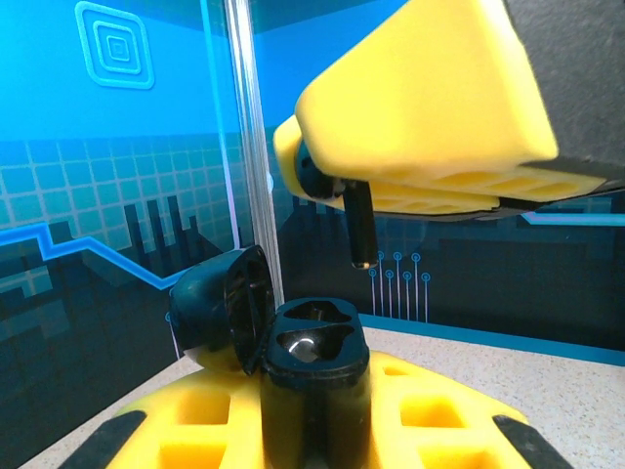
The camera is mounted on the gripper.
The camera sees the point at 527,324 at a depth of 26.2 in.
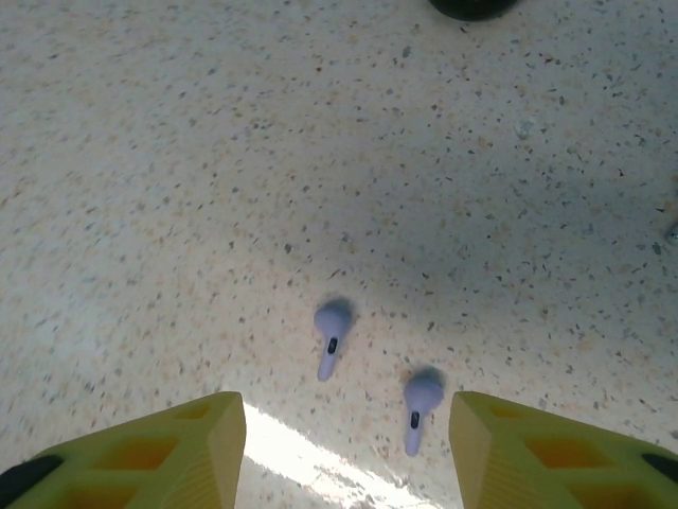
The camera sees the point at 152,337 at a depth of 7.9 in.
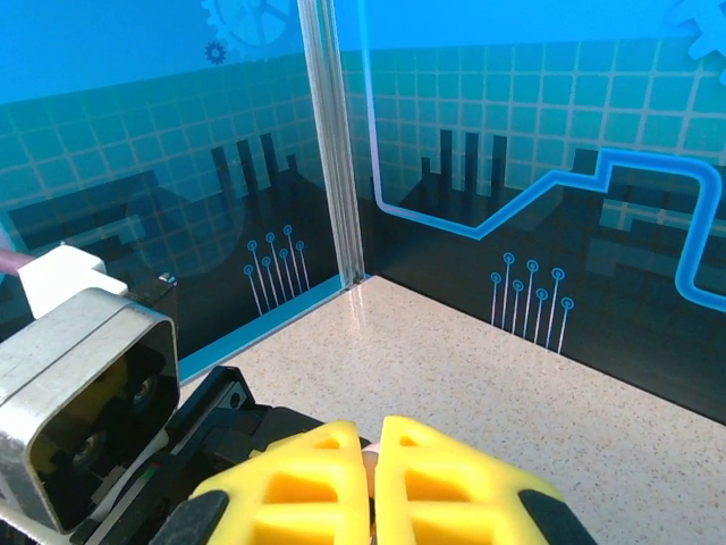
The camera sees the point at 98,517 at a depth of 5.0 in.
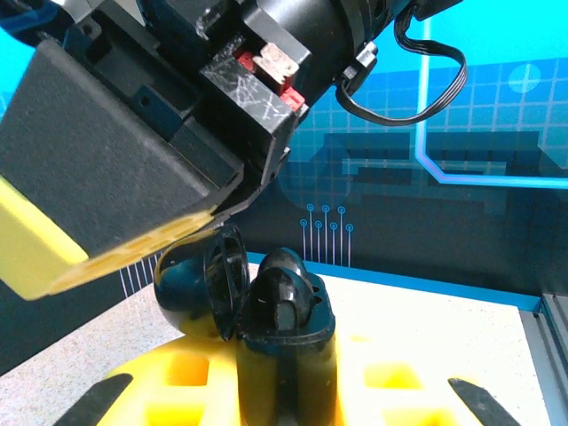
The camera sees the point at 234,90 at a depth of 3.1 in.
